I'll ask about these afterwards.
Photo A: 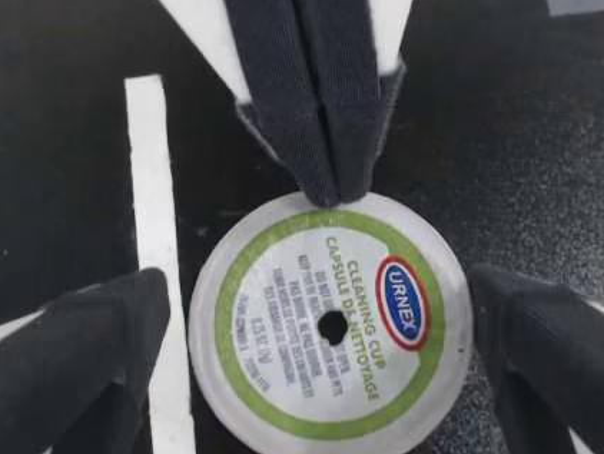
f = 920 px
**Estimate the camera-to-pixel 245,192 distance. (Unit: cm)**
20.5 cm

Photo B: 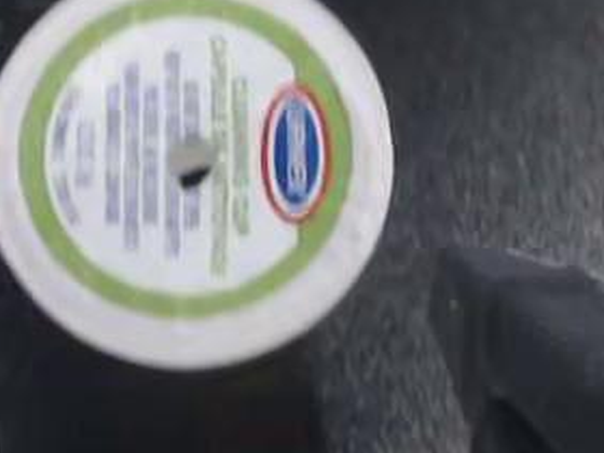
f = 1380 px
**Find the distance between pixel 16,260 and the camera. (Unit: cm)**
19.8 cm

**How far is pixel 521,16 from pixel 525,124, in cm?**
1.7 cm

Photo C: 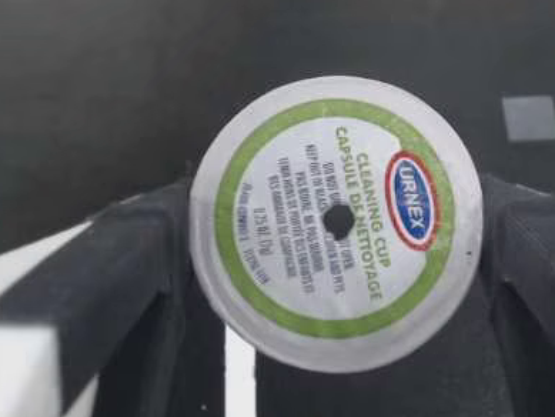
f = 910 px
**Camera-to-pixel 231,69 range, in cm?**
33.8 cm

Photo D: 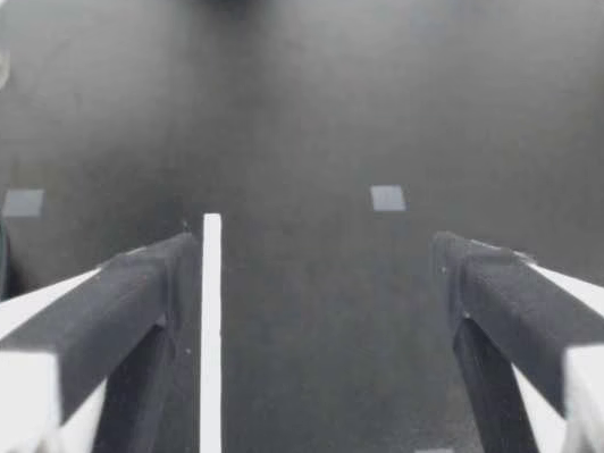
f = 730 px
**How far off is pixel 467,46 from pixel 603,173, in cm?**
13.8 cm

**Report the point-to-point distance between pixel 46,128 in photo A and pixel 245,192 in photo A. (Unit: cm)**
4.9 cm

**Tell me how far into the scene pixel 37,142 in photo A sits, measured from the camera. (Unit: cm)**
21.2 cm

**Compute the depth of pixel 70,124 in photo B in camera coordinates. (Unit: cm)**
20.1 cm

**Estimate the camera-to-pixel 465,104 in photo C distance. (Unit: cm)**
32.5 cm

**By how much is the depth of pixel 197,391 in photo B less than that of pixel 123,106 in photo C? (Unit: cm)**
13.5 cm

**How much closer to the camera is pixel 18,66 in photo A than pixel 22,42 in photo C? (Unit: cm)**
13.4 cm

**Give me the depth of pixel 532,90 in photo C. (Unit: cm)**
32.6 cm

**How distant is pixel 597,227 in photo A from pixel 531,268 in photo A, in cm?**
1.7 cm

